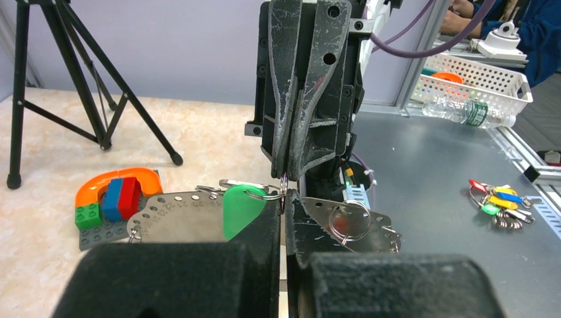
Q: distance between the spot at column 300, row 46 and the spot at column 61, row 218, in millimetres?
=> 489 millimetres
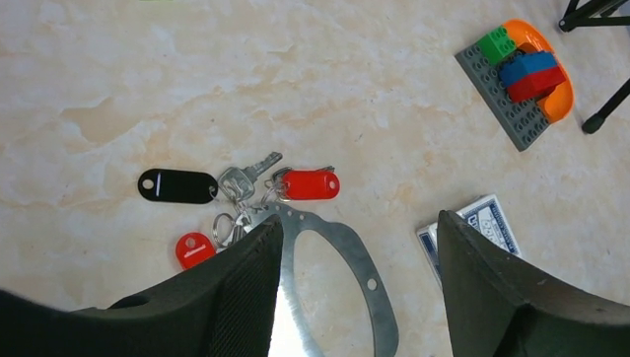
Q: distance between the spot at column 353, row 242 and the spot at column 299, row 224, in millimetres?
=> 46 millimetres
